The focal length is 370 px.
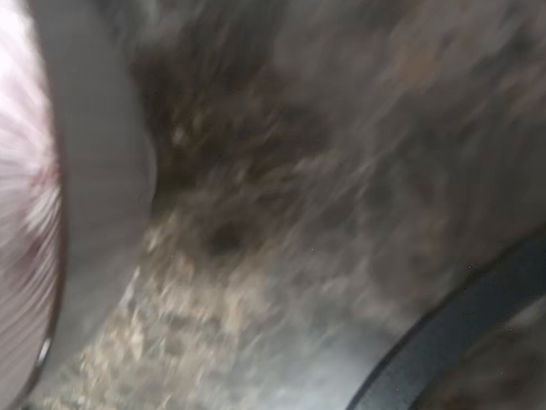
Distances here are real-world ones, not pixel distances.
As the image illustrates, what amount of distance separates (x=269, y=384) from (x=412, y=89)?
87mm

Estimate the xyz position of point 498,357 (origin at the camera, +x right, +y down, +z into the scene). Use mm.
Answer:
(50, 32, 87)

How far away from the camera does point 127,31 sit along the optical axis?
0.369 feet

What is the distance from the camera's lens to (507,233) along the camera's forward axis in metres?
0.084

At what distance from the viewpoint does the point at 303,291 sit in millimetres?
106

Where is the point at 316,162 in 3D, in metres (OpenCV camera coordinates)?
(0.011, -0.010, 0.099)

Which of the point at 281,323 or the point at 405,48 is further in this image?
the point at 281,323

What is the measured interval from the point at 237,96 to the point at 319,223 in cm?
4.0

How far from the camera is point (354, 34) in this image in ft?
0.299

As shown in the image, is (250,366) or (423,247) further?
(250,366)

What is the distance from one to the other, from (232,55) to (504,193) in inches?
2.86

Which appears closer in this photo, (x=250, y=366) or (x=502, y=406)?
(x=502, y=406)

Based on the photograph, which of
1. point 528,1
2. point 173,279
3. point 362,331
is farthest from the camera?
point 173,279

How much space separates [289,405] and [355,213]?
6.0 centimetres

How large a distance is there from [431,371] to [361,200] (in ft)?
0.139

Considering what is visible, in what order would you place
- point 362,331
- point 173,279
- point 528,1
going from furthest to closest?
point 173,279
point 362,331
point 528,1

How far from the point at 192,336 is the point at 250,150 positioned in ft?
0.205

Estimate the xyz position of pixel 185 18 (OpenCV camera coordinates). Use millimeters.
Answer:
(-25, -49, 105)

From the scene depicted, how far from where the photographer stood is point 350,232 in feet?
0.325

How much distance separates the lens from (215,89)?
106 mm

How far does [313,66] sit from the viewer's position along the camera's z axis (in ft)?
0.314

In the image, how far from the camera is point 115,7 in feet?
0.370

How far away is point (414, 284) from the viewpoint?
0.094 meters
